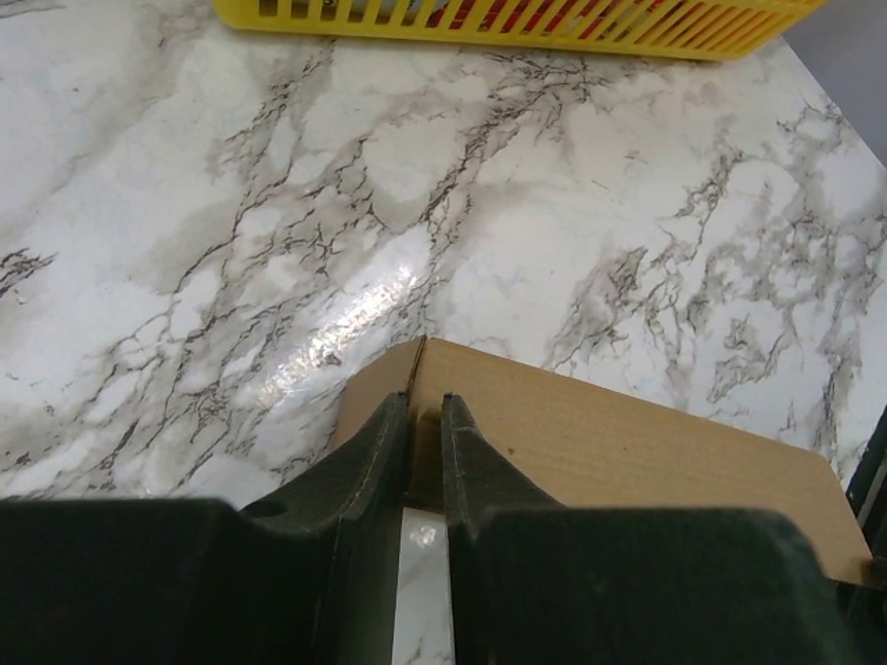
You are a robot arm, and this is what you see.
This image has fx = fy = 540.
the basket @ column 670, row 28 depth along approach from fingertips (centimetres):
29.8
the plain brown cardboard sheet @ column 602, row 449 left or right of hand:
right
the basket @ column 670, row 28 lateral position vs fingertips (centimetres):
right by 15.2
